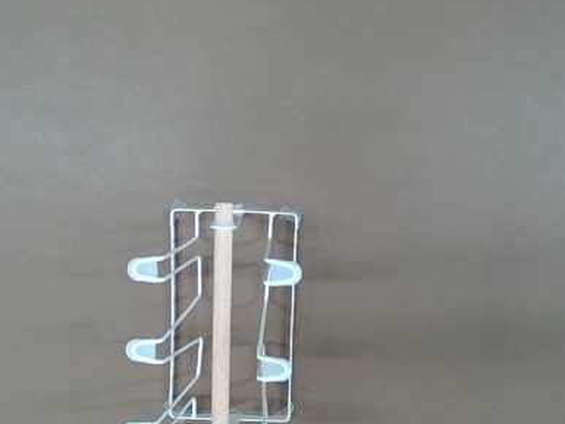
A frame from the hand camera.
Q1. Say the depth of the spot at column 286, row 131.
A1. 59.8 cm.

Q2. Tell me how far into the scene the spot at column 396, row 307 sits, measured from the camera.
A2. 60.9 cm.

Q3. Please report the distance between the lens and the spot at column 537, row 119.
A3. 60.4 cm.

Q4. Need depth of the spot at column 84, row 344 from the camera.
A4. 60.2 cm.

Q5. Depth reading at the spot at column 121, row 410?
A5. 60.7 cm.

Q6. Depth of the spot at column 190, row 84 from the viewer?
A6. 59.3 cm.

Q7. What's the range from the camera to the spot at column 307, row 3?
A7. 59.2 cm.

